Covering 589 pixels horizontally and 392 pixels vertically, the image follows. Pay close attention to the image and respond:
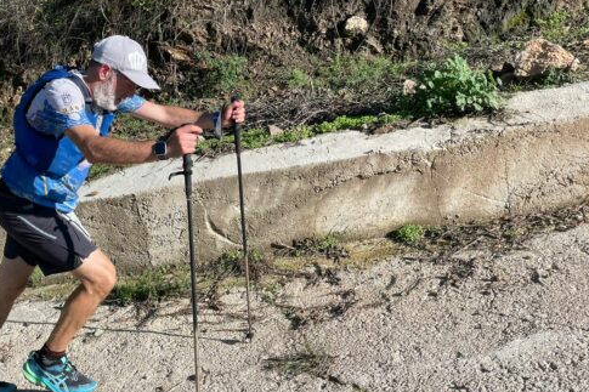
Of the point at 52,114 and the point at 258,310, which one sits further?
the point at 258,310

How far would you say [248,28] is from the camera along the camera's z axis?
6.85 m

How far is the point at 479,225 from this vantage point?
489 cm

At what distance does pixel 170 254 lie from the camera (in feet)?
16.3

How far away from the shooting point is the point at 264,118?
18.8 feet

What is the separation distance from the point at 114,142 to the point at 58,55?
14.0 ft

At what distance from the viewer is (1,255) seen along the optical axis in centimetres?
502

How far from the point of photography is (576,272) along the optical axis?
14.1 ft

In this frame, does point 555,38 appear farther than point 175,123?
Yes

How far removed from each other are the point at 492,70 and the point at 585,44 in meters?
0.92

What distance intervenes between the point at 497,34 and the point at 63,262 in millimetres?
4549

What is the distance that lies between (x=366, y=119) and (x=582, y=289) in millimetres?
1847

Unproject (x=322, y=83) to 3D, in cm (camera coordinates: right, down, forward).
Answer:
(23, -94, 634)

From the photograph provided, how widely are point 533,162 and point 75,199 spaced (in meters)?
2.82

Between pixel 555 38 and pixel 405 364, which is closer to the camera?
pixel 405 364

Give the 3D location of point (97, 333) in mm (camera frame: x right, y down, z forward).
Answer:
(-1156, 807, 4434)

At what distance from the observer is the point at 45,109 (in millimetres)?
3297

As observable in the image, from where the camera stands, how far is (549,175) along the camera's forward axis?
4881 millimetres

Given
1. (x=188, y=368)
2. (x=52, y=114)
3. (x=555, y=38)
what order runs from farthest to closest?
(x=555, y=38) → (x=188, y=368) → (x=52, y=114)

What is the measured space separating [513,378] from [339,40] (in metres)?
3.95

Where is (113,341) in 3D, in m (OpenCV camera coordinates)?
(-1.03, 0.83, 4.32)

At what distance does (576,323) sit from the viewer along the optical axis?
385cm

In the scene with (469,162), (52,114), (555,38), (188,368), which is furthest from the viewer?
(555,38)
